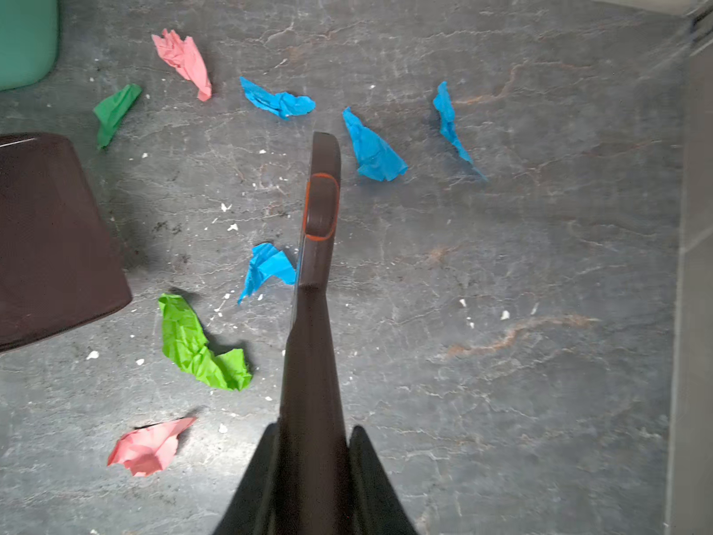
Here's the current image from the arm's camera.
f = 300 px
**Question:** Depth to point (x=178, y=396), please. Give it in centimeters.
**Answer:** approximately 29.4 centimeters

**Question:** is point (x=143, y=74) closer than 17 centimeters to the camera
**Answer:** no

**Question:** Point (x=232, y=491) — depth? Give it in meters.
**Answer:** approximately 0.291 meters

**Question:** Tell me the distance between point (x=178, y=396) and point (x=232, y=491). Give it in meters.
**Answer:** approximately 0.107 meters

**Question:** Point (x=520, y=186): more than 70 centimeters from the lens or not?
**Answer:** no

